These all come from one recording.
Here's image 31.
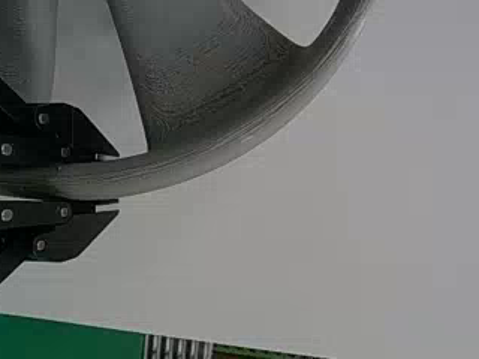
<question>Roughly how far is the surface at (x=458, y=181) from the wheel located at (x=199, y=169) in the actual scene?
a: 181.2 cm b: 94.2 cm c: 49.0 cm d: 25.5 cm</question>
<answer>d</answer>
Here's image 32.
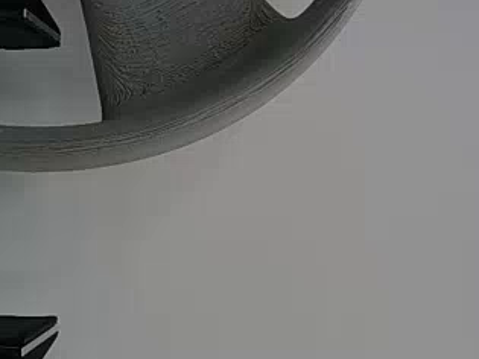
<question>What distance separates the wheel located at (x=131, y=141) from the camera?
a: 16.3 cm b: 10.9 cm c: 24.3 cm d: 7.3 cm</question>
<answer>b</answer>
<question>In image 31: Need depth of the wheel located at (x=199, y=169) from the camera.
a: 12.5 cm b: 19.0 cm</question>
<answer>a</answer>
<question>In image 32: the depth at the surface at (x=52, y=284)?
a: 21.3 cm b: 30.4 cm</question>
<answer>a</answer>
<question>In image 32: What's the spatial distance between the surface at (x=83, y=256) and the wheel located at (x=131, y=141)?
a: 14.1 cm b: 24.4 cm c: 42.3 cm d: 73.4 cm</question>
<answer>a</answer>
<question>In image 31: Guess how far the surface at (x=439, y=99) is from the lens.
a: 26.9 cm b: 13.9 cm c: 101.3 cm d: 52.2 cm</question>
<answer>a</answer>
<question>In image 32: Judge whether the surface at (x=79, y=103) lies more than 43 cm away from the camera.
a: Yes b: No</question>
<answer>b</answer>
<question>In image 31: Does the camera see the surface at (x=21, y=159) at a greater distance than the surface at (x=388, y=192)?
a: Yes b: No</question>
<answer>b</answer>
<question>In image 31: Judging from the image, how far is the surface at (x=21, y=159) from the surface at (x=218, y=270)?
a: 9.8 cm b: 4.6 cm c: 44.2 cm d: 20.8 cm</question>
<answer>d</answer>
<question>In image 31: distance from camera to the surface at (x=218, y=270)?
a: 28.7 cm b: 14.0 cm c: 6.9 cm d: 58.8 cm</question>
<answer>a</answer>
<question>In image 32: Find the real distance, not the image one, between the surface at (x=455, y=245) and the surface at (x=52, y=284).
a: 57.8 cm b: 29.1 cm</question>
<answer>b</answer>
